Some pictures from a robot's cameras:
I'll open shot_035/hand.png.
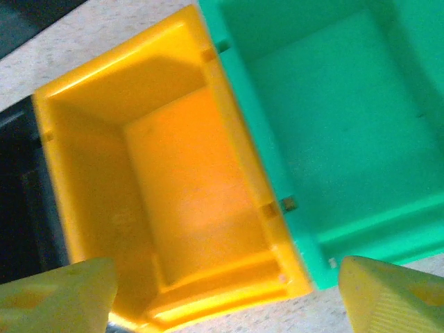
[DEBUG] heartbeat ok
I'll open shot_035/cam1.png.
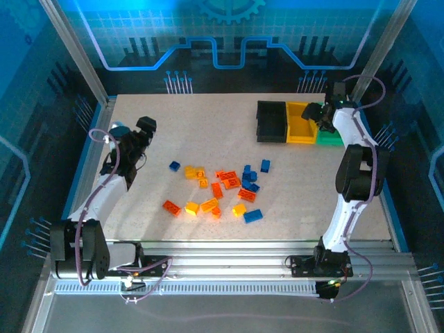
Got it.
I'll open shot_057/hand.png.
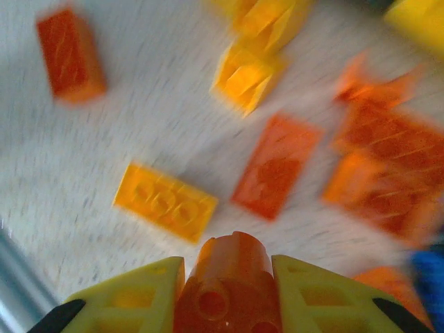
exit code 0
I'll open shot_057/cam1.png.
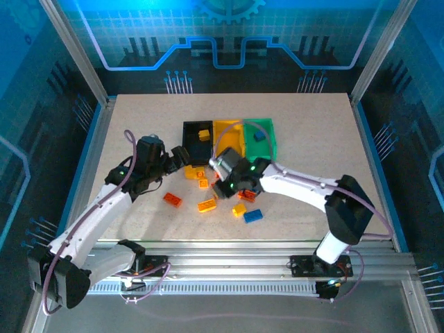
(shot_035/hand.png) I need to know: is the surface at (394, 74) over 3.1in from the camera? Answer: Yes.
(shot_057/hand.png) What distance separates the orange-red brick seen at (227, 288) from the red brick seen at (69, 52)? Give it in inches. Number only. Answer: 7.8
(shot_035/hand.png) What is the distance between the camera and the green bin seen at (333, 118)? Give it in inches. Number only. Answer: 7.9
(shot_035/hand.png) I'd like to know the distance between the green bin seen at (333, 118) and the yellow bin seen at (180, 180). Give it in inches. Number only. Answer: 5.0
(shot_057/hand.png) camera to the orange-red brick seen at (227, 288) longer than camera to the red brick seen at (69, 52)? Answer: No.
